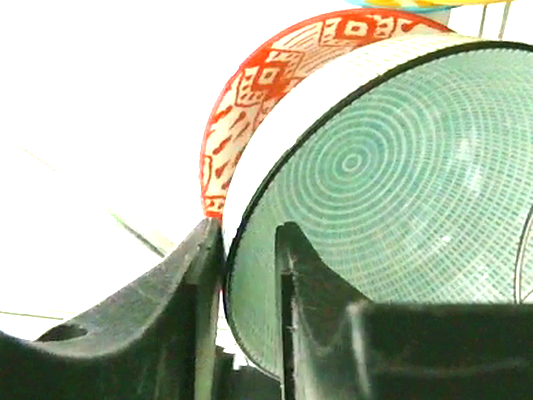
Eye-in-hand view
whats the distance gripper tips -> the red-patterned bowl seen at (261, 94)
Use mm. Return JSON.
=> {"value_mm": 64}
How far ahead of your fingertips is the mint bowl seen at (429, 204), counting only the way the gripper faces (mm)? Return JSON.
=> {"value_mm": 25}
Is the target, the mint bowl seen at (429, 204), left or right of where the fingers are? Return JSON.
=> {"value": "right"}
